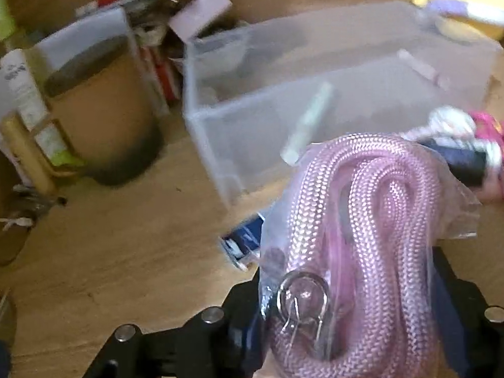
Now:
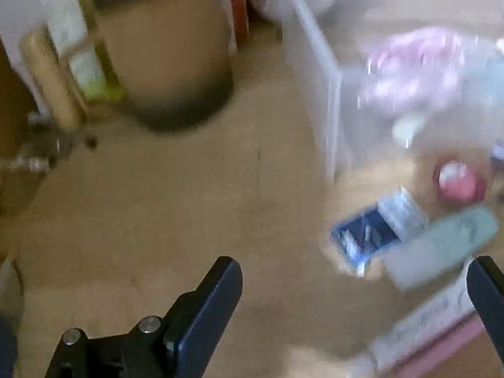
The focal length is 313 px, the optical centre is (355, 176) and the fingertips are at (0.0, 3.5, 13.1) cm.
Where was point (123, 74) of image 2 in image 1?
[77, 143]
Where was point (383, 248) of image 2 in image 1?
[260, 248]
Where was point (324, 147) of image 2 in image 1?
[213, 176]
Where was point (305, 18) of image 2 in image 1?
[194, 76]
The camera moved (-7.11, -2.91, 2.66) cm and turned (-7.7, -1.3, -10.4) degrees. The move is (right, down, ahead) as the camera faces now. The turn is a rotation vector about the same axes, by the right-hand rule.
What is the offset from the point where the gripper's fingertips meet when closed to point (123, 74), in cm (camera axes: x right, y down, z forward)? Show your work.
In image 1: (77, 143)
Lens distortion: too large to triangulate
Estimated depth ≈ 15.5 cm
Right of the camera ≈ -15.1 cm
Down from the camera ≈ -6.7 cm
Offset = (right, down, depth) - fingertips = (-15.1, -6.7, 15.5) - (0.0, 3.5, 13.1) = (-15.1, -10.2, 2.4) cm
Between the fingers? no
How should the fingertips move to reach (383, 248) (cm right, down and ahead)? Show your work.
In image 1: (260, 248)
Lens distortion: small
Without the rotation = (260, 248) rotated by (7.7, 1.3, 10.4) degrees = (262, 188)
Disparity in x = 262 - 383 = -121 px
Pixels from centre = 262 - 355 = -93 px
Depth = (focal length · move right - pixels from centre · move ahead) / disparity = (313 · (-7.11) - (-93) · 2.66) / (-121) = (-2225.43 - (-247.38)) / (-121) = -1978.05 / (-121) = 16.3 cm
Right of the camera = (x - centre x) · depth / focal length = (383 - 355) · 16.3 / 313 = 1.5 cm
Down from the camera = (y - centre y) · depth / focal length = (248 - 176) · 16.3 / 313 = 3.7 cm
Offset = (right, down, depth) - fingertips = (1.5, 3.7, 16.3) - (0.0, 3.5, 13.1) = (1.5, 0.2, 3.2) cm
Between the fingers? no
